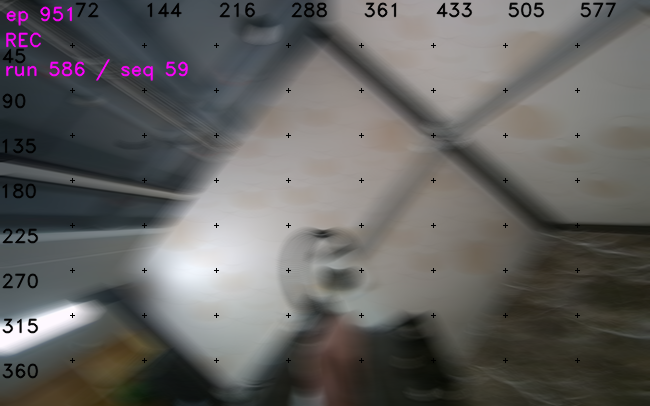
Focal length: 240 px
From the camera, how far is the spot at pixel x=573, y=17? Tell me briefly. The spot at pixel x=573, y=17 sits 13.8 inches from the camera.
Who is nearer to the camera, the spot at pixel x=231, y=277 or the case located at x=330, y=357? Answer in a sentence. Measured from the camera, the closer of the spot at pixel x=231, y=277 and the case located at x=330, y=357 is the case located at x=330, y=357.
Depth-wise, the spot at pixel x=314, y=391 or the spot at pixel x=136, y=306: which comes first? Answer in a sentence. Looking at the spot at pixel x=314, y=391 and the spot at pixel x=136, y=306, what sits nearer the lens is the spot at pixel x=314, y=391.
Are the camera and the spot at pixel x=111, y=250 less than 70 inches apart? no
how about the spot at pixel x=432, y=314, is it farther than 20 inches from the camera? yes
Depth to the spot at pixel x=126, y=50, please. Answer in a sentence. The camera sees the spot at pixel x=126, y=50 at a depth of 73.5 inches.
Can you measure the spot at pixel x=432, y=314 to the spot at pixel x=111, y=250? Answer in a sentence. The direct distance between the spot at pixel x=432, y=314 and the spot at pixel x=111, y=250 works out to 117.4 inches.
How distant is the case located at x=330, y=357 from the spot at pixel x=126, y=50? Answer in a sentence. The 3D distance between the spot at pixel x=126, y=50 and the case located at x=330, y=357 comes to 102.6 inches.
